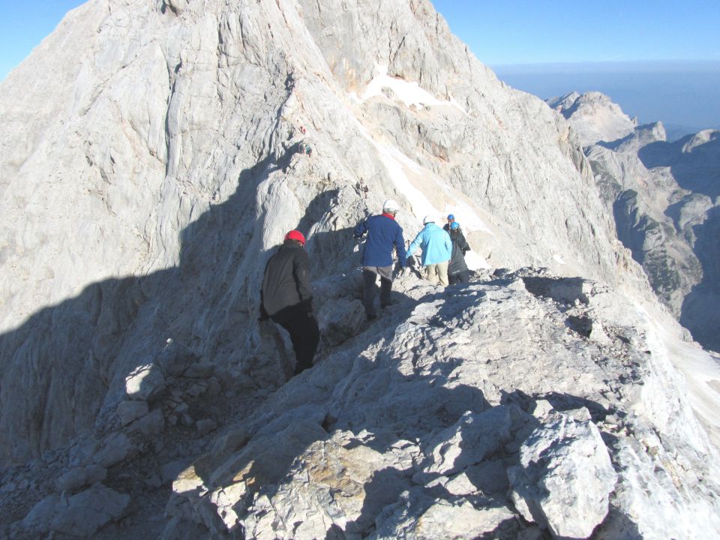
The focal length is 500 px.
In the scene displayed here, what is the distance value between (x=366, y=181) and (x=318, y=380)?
57.2 feet

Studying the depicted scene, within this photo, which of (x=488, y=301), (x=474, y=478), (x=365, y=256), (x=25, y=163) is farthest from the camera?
(x=25, y=163)

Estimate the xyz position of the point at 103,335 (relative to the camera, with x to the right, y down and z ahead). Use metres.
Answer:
(-10.83, 2.77, 21.27)

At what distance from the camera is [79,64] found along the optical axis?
29.0 metres

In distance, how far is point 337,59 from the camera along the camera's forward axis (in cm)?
3709

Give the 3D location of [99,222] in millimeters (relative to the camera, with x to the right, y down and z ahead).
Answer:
(-12395, -2265, 23984)

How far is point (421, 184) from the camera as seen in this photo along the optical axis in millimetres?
32156

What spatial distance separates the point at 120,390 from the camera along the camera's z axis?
30.4 ft

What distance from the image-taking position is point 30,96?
29484mm

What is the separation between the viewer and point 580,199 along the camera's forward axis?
51.0 meters

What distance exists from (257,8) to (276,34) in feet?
4.77

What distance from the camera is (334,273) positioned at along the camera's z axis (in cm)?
1315

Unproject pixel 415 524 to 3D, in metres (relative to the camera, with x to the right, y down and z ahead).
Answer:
(0.35, 1.63, 3.23)

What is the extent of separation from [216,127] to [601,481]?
22167 mm

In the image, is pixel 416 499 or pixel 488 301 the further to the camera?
pixel 488 301

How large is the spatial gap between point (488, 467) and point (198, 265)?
58.7 ft

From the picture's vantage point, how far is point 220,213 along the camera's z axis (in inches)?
792

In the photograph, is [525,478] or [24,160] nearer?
[525,478]

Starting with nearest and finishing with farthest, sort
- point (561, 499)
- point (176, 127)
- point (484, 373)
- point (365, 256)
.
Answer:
point (561, 499)
point (484, 373)
point (365, 256)
point (176, 127)

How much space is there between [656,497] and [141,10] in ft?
104

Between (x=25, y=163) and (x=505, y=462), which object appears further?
(x=25, y=163)

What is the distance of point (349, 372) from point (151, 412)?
335cm

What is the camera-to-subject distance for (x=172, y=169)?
22.8 meters
